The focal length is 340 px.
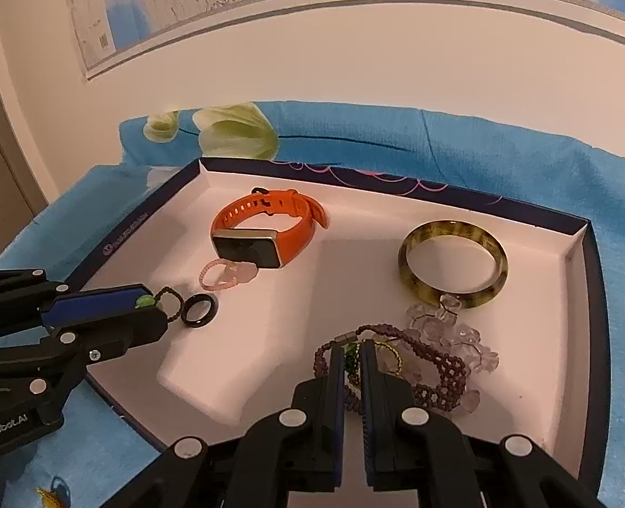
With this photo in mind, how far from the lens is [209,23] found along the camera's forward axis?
277 millimetres

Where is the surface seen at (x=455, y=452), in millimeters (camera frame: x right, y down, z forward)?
(31, 44, 59)

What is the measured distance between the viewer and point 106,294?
138 millimetres

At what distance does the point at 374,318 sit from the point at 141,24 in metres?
0.445

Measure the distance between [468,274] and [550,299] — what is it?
0.049 metres

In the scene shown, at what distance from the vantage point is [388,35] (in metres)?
0.214

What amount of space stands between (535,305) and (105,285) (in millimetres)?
271

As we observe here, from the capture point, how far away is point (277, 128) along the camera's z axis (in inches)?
11.95

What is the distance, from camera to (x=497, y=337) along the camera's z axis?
0.448ft

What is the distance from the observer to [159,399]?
0.147m

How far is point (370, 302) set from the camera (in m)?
0.166

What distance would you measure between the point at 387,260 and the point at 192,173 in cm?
18.3

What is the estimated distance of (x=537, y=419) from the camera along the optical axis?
0.104 metres

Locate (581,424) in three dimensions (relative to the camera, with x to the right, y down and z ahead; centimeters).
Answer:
(10.3, 6.6, 8.5)

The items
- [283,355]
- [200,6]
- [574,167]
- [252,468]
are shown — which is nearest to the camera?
[252,468]

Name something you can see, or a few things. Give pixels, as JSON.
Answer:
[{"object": "black ring", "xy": [199, 310]}, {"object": "dark red beaded bracelet", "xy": [435, 372]}, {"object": "brown bangle", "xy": [453, 263]}, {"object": "yellow trinket", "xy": [54, 502]}, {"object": "pink ring", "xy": [222, 274]}]

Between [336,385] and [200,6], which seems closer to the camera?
[336,385]

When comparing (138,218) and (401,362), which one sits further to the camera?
(138,218)
